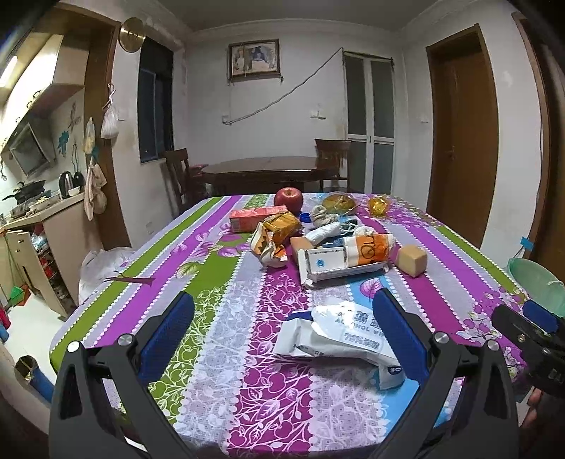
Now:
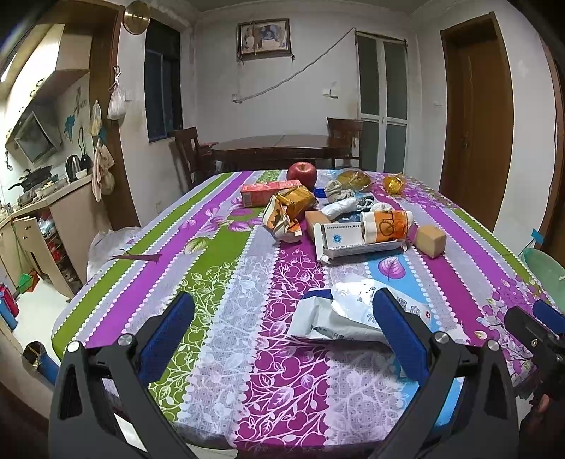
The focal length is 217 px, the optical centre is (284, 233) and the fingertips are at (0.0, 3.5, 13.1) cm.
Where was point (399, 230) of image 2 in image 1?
[380, 253]
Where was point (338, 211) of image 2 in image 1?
[322, 236]
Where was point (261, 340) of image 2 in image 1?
[249, 358]
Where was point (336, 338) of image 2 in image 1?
[317, 355]
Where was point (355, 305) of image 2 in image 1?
[334, 325]
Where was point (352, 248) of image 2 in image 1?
[334, 271]
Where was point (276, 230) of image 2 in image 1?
[263, 255]
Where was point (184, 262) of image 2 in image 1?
[176, 286]
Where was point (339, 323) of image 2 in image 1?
[319, 342]
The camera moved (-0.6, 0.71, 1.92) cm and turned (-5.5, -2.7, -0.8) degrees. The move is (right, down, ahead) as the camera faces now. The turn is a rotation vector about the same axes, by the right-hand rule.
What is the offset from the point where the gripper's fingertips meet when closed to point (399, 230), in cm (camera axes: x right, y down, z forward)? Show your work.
In image 1: (380, 253)
Lens distortion: too large to triangulate
Depth by eye: about 28.5 cm
Right of the camera: about 16.7 cm
Down from the camera: about -0.4 cm
Offset = (right, down, depth) - fingertips = (16.7, -0.4, 28.5) - (0.0, 3.5, 13.1) = (16.7, -3.9, 15.4) cm
Between the fingers? no
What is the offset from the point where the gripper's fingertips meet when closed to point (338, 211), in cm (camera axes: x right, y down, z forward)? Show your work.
In image 1: (322, 236)
Lens distortion: small
Without the rotation = (322, 236) rotated by (5.5, 2.7, 0.8) degrees = (333, 216)
Disparity in x = 333 - 338 = -5 px, too small to triangulate
Depth by eye: about 35.3 cm
Right of the camera: about 9.0 cm
Down from the camera: about -3.7 cm
Offset = (right, down, depth) - fingertips = (9.0, -3.7, 35.3) - (0.0, 3.5, 13.1) = (9.0, -7.2, 22.2) cm
Between the fingers? no
